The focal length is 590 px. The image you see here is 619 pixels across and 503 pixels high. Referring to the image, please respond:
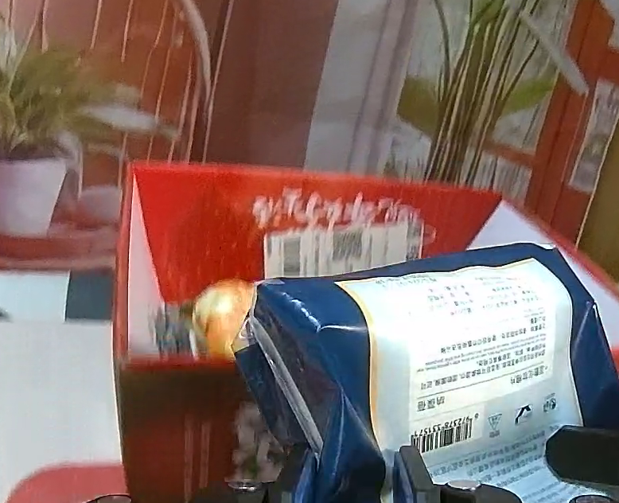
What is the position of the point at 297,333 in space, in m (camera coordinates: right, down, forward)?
(-0.003, 0.020, 0.142)

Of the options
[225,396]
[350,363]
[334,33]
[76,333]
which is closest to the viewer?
[350,363]

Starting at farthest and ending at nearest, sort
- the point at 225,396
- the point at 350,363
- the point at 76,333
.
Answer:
the point at 76,333 → the point at 225,396 → the point at 350,363

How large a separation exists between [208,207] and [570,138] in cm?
46.7

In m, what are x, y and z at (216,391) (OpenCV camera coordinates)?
(-0.037, 0.054, 0.225)

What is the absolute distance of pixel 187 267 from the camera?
430 millimetres

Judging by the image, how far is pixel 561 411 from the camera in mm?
164

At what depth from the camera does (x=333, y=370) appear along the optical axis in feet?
0.45

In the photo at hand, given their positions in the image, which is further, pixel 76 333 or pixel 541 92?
pixel 541 92

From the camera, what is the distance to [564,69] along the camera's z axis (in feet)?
2.03

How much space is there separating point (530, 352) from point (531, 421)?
0.83 inches

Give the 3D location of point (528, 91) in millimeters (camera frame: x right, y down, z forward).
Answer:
(243, -187, 623)

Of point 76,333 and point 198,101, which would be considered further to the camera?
point 198,101

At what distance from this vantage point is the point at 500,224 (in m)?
0.46

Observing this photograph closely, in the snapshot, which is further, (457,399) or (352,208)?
(352,208)

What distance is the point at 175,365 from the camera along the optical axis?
0.22m

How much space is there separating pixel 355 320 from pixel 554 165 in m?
0.61

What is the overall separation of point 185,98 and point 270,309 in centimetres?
45.6

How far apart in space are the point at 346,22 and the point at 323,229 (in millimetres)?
241

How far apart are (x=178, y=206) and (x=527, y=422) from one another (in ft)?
1.01

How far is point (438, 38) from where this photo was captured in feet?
1.91

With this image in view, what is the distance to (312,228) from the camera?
440 millimetres

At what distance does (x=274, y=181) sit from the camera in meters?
0.42
